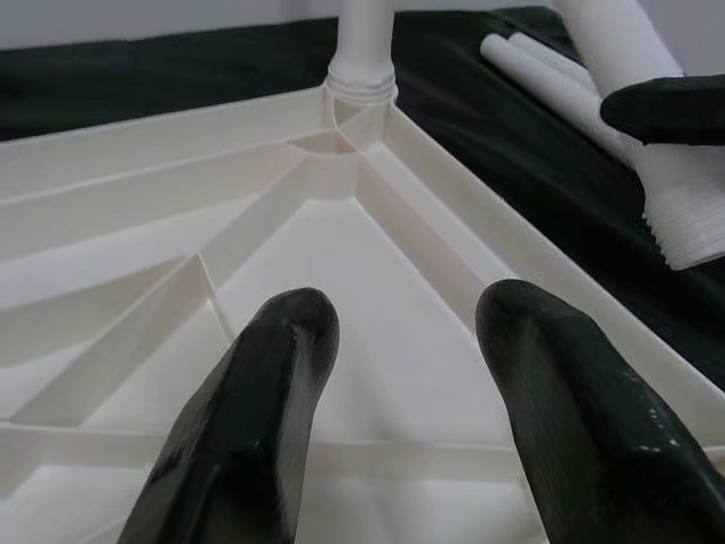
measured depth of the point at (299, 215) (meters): 0.27
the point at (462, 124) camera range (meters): 0.39
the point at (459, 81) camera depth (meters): 0.45
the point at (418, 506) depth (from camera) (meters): 0.16
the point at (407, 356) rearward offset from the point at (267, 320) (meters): 0.12
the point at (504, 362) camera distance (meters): 0.09
